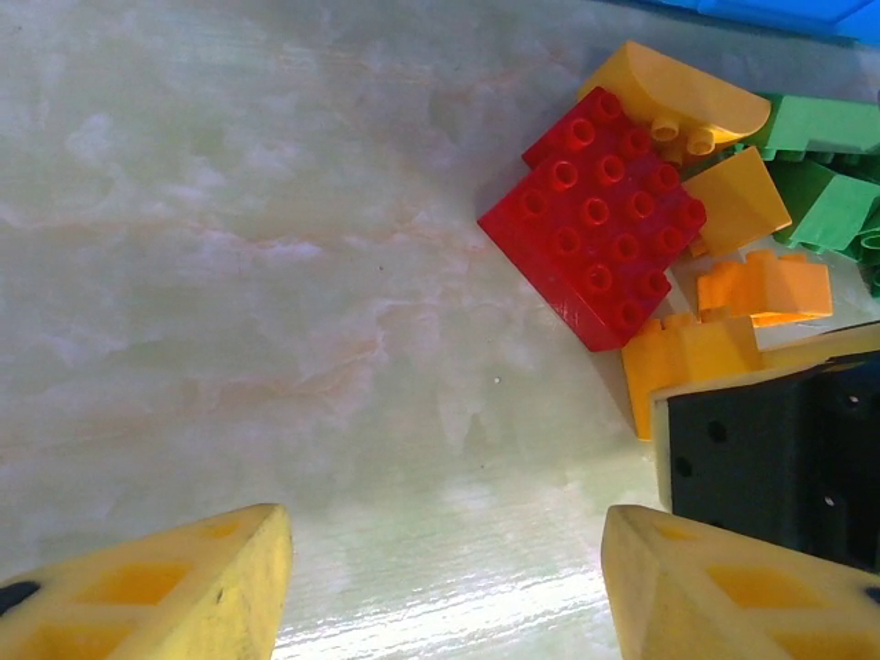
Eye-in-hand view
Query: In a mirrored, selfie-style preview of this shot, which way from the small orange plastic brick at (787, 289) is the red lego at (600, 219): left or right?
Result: right
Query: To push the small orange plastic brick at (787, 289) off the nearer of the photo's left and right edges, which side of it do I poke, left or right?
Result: left
